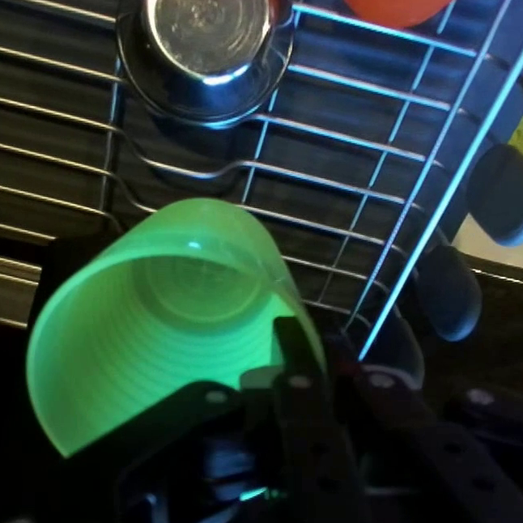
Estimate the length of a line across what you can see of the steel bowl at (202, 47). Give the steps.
Actual span ~ 8.0 cm
Opposite edges: (122, 63), (287, 63)
Span in pixels = 287 - 122 = 165 px
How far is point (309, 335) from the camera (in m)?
0.153
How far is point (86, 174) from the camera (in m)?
0.386
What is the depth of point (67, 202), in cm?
39.7
